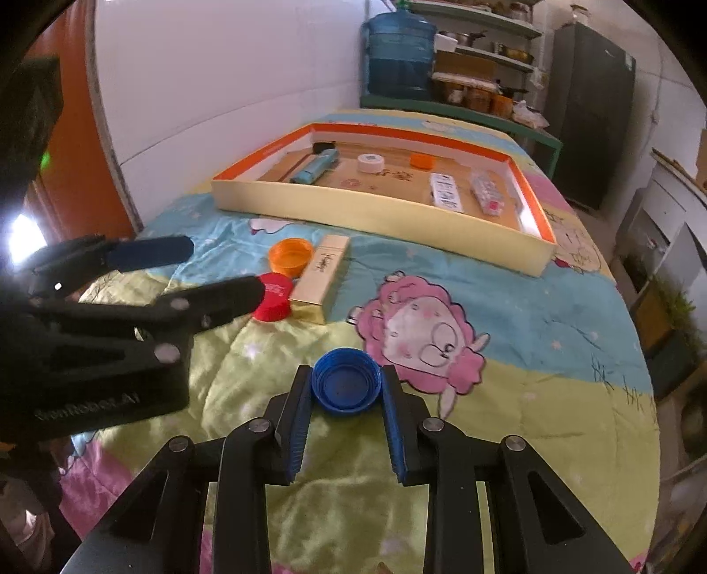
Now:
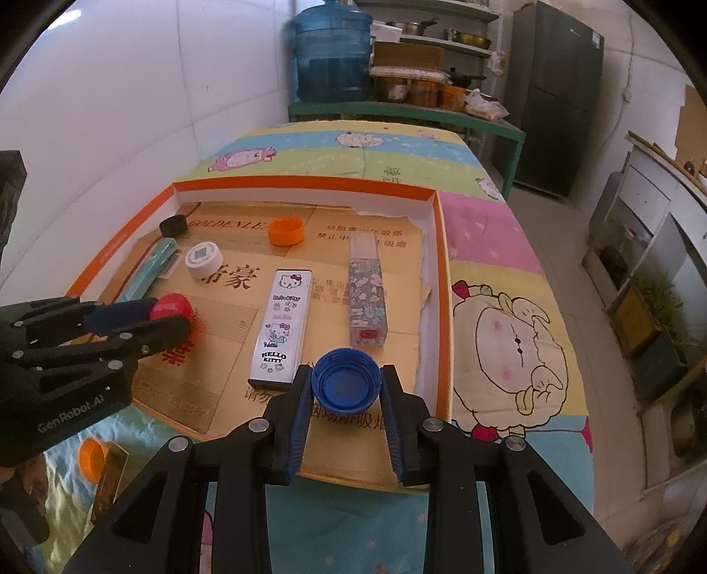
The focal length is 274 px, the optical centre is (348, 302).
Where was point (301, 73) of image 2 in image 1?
[372, 70]
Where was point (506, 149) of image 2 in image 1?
[544, 157]
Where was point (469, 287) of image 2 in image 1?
hidden
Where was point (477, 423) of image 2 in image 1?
[556, 258]
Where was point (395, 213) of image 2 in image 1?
[484, 166]
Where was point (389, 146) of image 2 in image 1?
[462, 134]
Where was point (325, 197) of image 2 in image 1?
[439, 150]
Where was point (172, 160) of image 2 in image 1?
[286, 115]
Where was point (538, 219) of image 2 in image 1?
hidden
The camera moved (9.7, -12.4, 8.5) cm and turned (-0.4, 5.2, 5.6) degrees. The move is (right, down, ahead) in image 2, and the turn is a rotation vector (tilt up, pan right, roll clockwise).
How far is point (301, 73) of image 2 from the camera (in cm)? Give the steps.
Same point in image 1: (372, 70)
Lens distortion: too large to triangulate
Estimated depth ≈ 68.9 cm
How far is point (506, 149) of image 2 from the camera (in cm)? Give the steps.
Same point in image 1: (544, 157)
Lens distortion: too large to triangulate
Estimated depth ≈ 152.9 cm
